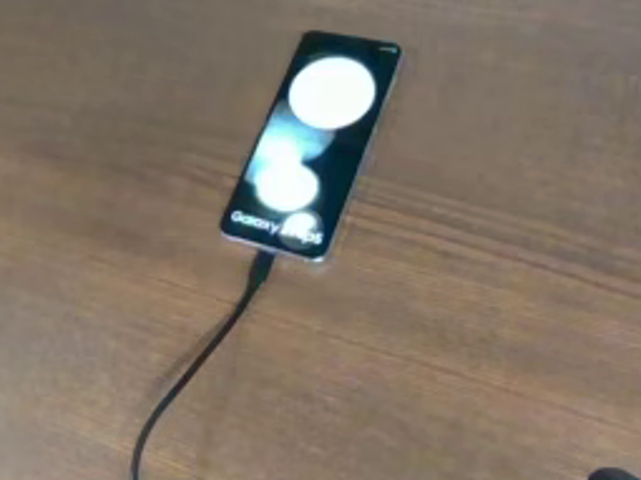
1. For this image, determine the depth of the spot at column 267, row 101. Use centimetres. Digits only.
56.0
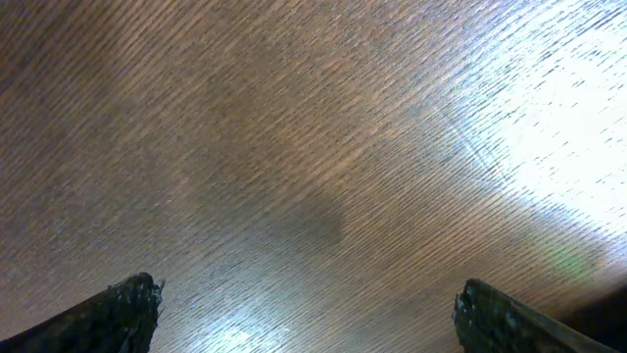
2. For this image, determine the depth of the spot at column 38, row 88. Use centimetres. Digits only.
12.6
